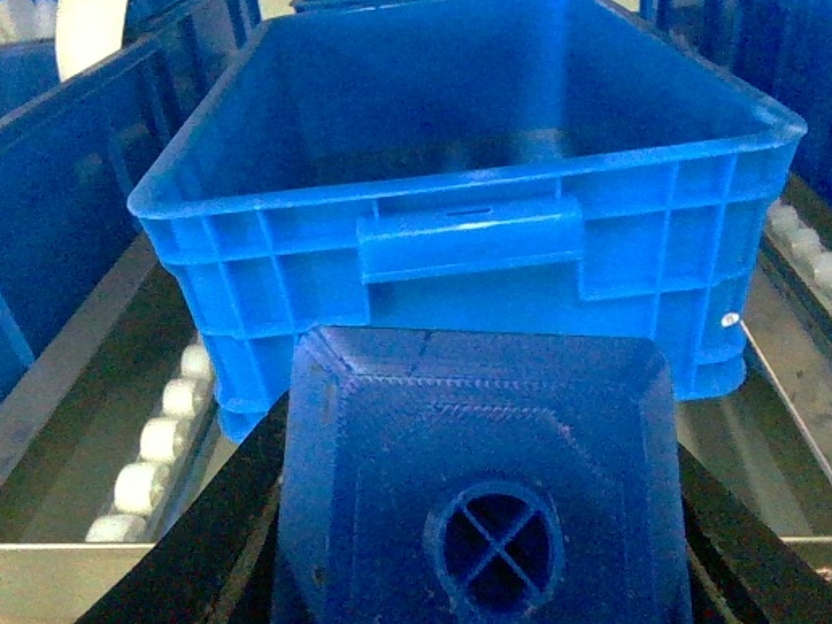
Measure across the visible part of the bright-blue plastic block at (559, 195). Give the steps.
Real size ~ 29.5 cm
Opposite edges: (147, 230), (785, 177)
Size in pixels = sqrt((785 - 147)**2 + (230 - 177)**2) = 640 px
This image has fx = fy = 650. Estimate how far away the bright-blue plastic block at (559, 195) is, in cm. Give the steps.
Distance = focal length * real size / size in pixels = 650 * 29.5 / 640 = 30.0 cm
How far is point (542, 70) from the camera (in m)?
0.68
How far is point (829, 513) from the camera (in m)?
0.30
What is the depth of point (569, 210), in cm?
28.6
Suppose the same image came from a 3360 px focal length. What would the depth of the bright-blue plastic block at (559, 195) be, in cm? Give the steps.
Distance = focal length * real size / size in pixels = 3360 * 29.5 / 640 = 154.9 cm
